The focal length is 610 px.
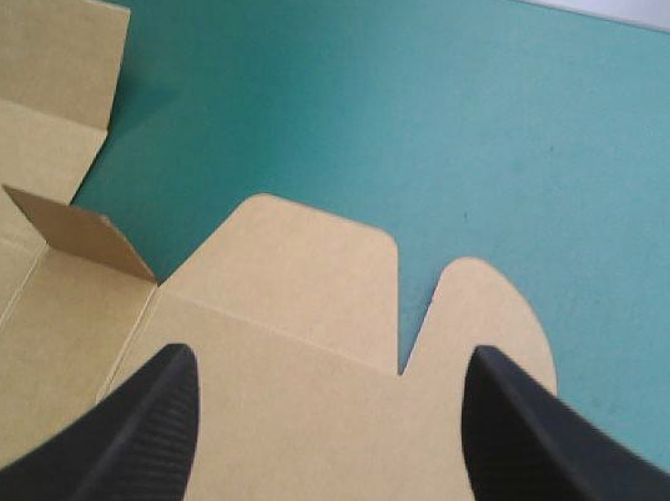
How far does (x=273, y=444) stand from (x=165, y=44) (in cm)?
34.6

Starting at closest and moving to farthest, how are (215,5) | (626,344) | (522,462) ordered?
(522,462) < (626,344) < (215,5)

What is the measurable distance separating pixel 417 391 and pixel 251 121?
0.248 m

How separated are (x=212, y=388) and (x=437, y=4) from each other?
0.366m

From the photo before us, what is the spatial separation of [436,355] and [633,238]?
0.165 meters

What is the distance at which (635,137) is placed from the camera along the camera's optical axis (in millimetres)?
473

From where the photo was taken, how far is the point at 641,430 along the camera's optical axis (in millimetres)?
399

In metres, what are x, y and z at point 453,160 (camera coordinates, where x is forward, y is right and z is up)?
(0.475, 0.091, 0.070)

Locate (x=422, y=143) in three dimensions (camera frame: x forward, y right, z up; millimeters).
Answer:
(481, 68, 84)

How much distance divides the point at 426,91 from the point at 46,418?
37.0cm

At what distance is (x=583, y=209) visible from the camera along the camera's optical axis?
45.4cm

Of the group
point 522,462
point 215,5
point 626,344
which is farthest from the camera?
point 215,5

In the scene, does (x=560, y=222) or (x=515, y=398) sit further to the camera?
(x=560, y=222)

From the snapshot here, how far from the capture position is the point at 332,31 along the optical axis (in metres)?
0.524

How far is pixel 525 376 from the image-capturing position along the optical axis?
107 millimetres

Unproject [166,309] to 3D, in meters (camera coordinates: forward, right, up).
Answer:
(0.444, -0.121, -0.043)

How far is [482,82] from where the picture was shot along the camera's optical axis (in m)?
0.498

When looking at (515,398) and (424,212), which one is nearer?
(515,398)

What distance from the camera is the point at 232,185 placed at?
1.568 feet

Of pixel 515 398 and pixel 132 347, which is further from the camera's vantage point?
pixel 132 347

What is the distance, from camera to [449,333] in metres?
0.427

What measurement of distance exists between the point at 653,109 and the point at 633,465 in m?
0.470

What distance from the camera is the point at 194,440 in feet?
0.396
